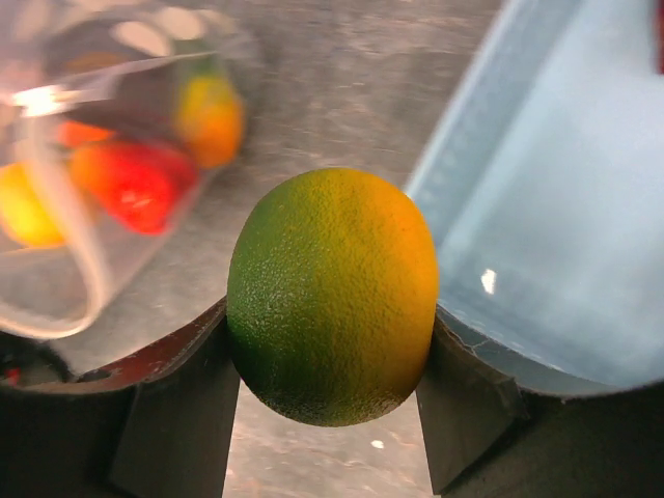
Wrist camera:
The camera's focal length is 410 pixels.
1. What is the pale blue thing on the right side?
It looks like a shallow plastic bin or tray.
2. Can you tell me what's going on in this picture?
A gripper is holding a green and orange citrus-like fruit above a grey surface, with a pale blue bin on the right and a clear container of colourful fruit-like items on the left.
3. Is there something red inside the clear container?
Yes, there is a shiny red item inside it.
4. Tell me the distance from the viewpoint to the green-orange fruit @ <332, 280>.
9.6 cm
5. Length of the straight line joining the green-orange fruit @ <332, 280> and point <611, 228>?
27.0 cm
